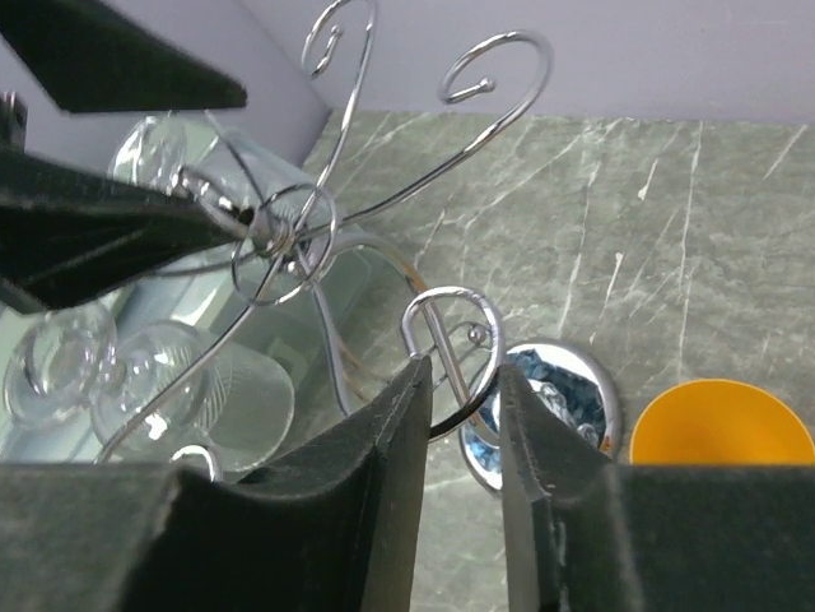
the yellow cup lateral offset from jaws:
Right: 0.138m
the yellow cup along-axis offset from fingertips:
0.070m
